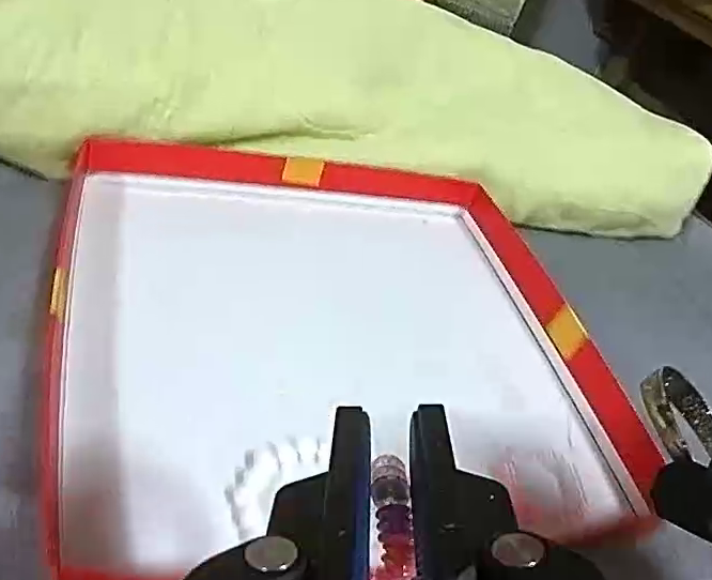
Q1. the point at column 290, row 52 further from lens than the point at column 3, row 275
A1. yes

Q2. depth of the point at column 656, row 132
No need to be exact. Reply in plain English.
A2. Roughly 0.53 m.

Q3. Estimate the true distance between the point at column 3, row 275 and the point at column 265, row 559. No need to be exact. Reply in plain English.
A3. About 0.27 m, straight-line.

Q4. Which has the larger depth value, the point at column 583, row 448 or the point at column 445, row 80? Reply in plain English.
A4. The point at column 445, row 80, I'd say.

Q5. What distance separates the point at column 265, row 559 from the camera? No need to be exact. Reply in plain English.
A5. About 0.08 m from the camera.

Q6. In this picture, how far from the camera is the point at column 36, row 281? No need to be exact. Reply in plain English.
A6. Depth: 0.30 m.

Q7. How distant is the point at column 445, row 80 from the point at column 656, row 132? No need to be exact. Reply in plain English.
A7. 0.21 m

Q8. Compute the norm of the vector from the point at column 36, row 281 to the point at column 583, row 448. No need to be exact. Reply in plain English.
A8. Approximately 0.29 m.

